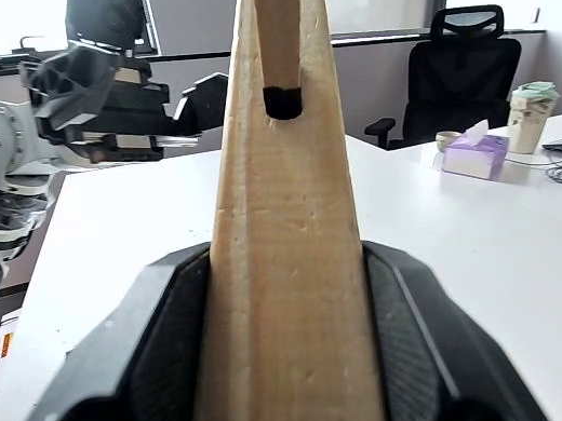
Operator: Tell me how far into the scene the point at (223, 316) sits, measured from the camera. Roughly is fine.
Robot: 0.08m.
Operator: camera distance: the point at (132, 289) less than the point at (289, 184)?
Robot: Yes.
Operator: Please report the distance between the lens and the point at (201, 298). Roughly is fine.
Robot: 0.08m.
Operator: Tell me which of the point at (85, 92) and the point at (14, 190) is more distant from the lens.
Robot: The point at (14, 190).
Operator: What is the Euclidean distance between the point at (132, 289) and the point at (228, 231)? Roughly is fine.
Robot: 0.03m.
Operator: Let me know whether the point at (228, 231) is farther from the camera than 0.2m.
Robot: No.
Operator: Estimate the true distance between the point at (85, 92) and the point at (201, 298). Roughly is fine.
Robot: 0.20m.
